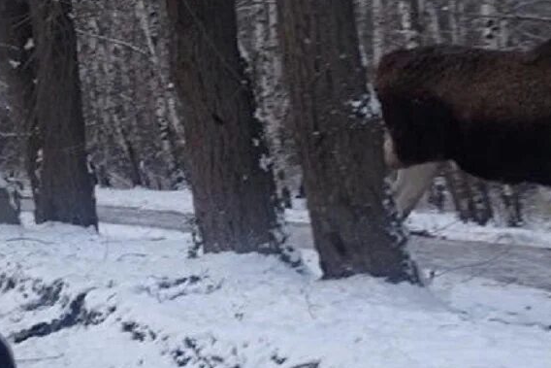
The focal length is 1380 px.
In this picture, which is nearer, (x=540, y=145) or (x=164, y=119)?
(x=540, y=145)

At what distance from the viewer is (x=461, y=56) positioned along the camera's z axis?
11.3 metres

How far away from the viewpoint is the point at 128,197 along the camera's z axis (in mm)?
35439

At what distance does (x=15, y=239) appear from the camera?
16.3 metres

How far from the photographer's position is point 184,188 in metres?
38.9

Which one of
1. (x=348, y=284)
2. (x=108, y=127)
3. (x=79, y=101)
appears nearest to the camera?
(x=348, y=284)

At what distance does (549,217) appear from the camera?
25060 millimetres

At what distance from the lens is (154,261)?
12933 mm

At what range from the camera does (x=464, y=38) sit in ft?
75.4

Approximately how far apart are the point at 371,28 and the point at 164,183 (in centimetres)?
1962

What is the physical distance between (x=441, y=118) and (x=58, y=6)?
7460mm

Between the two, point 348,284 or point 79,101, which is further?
point 79,101

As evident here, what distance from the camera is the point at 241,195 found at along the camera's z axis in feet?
40.3

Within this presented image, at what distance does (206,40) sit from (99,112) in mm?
31522

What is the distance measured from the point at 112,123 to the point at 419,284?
35.2m

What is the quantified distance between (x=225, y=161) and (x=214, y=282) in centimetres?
166

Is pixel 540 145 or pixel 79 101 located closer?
pixel 540 145

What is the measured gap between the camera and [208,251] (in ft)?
41.1

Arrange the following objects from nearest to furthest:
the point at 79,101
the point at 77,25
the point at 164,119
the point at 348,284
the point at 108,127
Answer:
the point at 348,284, the point at 79,101, the point at 77,25, the point at 164,119, the point at 108,127

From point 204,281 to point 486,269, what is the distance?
5.51 metres

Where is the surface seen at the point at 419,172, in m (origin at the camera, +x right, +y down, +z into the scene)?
(1.21, -0.10, 11.62)

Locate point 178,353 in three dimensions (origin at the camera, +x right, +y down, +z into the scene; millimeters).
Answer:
(-631, 1109, 9039)

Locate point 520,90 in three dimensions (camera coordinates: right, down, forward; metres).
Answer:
(1.90, -0.72, 10.71)
